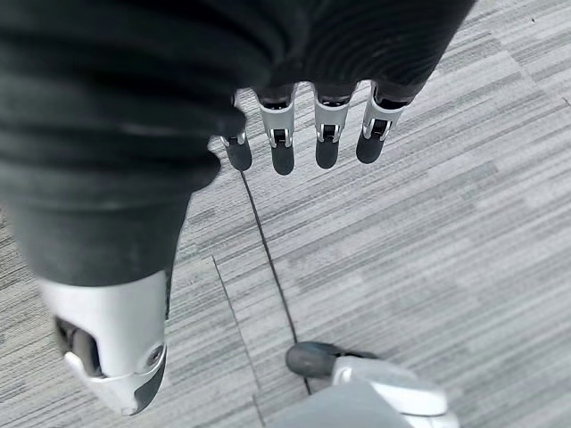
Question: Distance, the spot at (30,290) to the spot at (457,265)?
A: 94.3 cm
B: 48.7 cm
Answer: A

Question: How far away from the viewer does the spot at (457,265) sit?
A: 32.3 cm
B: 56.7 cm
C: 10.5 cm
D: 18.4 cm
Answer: B

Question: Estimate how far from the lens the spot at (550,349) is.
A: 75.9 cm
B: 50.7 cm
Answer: B

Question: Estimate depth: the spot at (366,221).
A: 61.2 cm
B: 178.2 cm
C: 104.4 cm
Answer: A

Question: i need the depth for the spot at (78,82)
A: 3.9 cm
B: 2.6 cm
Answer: A

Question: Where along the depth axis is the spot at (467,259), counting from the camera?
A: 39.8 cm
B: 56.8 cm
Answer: B

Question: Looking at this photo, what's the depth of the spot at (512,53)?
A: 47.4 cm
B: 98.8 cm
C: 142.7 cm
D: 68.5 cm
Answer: D

